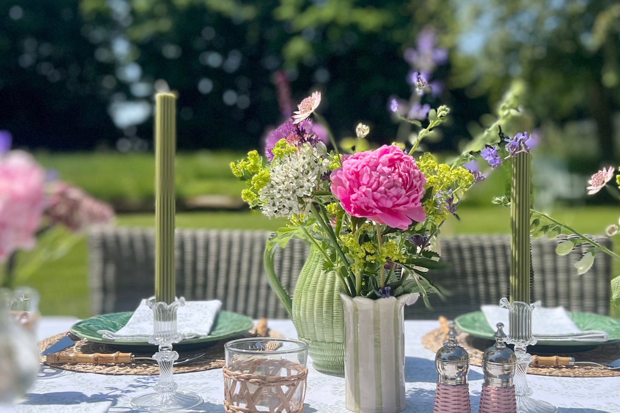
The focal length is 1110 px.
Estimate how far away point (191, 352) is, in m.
1.58
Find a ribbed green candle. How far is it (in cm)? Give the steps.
Location: (165, 197)
Edges: (165, 92), (165, 302)
Span in the image = 302 - 92 = 210 px
Real span ≈ 25.6 cm
Distance from the camera = focal length × real span / span in the image = 1110 × 25.6 / 210 = 135.3 cm
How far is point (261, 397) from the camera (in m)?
1.19
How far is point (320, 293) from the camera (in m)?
1.47
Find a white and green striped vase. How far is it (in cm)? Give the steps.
Location: (375, 354)
Edges: (375, 412), (378, 299)
Span in the image = √((378 - 375)² + (412 - 299)²) = 113 px
Real span ≈ 13.5 cm
Distance from the camera = focal length × real span / span in the image = 1110 × 13.5 / 113 = 132.6 cm
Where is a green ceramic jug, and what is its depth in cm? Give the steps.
Location: (313, 309)
Edges: (270, 241), (341, 374)
Span in the image = √((341 - 270)² + (374 - 241)²) = 151 px
Real span ≈ 20.1 cm
Distance from the camera = focal length × real span / span in the image = 1110 × 20.1 / 151 = 147.8 cm
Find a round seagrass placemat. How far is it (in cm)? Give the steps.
Location: (143, 365)
Edges: (40, 350), (281, 337)
Span in the image = √((281 - 40)² + (350 - 337)²) = 241 px
Real span ≈ 33.1 cm
Distance from the camera = focal length × real span / span in the image = 1110 × 33.1 / 241 = 152.5 cm
